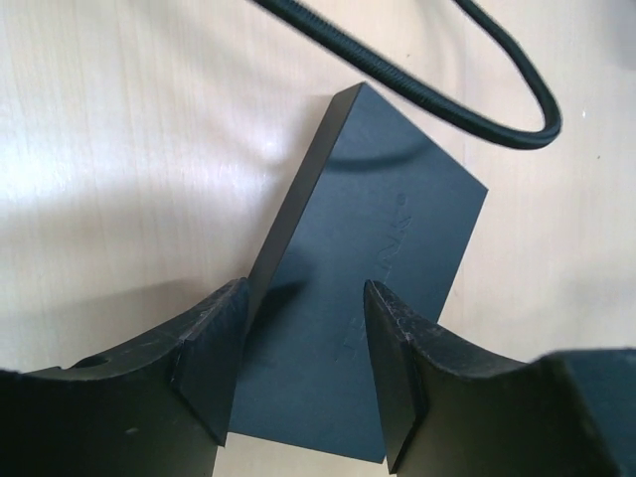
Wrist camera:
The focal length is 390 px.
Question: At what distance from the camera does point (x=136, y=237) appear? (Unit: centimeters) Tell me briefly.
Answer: Depth: 15.2 centimetres.

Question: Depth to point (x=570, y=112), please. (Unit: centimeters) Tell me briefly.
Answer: 29.1 centimetres from the camera.

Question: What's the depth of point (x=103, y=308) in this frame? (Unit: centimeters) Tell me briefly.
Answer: Roughly 14.8 centimetres.

